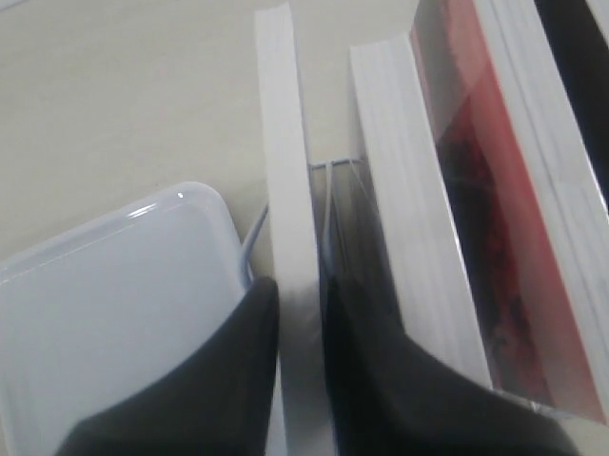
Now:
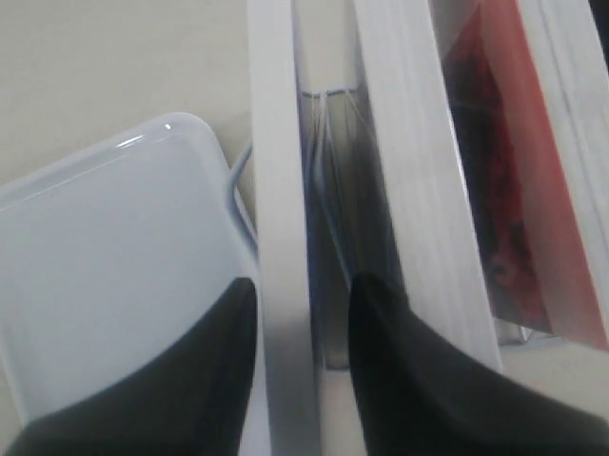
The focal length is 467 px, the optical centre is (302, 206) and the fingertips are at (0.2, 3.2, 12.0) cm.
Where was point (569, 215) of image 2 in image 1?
[561, 290]
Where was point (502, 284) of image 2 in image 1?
[505, 355]
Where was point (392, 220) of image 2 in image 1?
[395, 283]
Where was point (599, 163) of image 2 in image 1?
[585, 242]
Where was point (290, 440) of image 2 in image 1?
out of view
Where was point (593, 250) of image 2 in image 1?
[585, 324]
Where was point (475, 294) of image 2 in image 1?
[473, 353]
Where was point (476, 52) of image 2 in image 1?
[468, 136]
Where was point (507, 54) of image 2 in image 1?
[497, 141]
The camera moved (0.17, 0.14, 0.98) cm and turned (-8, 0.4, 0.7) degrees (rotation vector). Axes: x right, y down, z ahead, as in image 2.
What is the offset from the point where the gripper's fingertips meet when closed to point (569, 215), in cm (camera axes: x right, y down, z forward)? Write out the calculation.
Match in image 1: (561, 290)
Lens distortion: small
With the camera's turn undone = (561, 290) rotated by (8, -0.4, -0.7) degrees = (554, 221)
Parallax in x = 554 - 569 = -15 px
Pixels from centre = 554 - 302 = 252 px
Depth = (focal length × move right - pixels from centre × move ahead) / parallax = (467 × 0.17 - 252 × 0.98) / (-15) = (79.39 - 246.96) / (-15) = -167.57 / (-15) = 11.2 cm
Right of the camera = (x - centre x) × depth / focal length = (569 - 302) × 11.2 / 467 = 6.4 cm
Down from the camera = (y - centre y) × depth / focal length = (215 - 206) × 11.2 / 467 = 0.2 cm
Offset = (right, down, depth) - fingertips = (6.4, 0.2, 11.2) - (0.2, 3.2, 12.0) = (6.2, -3.0, -0.8) cm
Between the fingers? no
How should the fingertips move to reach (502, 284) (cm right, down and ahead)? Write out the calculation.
Match in image 1: (505, 355)
Lens distortion: small
With the camera's turn undone = (505, 355) rotated by (8, -0.4, -0.7) degrees = (496, 283)
Parallax in x = 496 - 502 = -6 px, too small to triangulate
Estimated depth ≈ 15.0 cm
Right of the camera = (x - centre x) × depth / focal length = (502 - 302) × 15.0 / 467 = 6.4 cm
Down from the camera = (y - centre y) × depth / focal length = (284 - 206) × 15.0 / 467 = 2.5 cm
Offset = (right, down, depth) - fingertips = (6.4, 2.5, 15.0) - (0.2, 3.2, 12.0) = (6.2, -0.7, 3.0) cm
Between the fingers? no
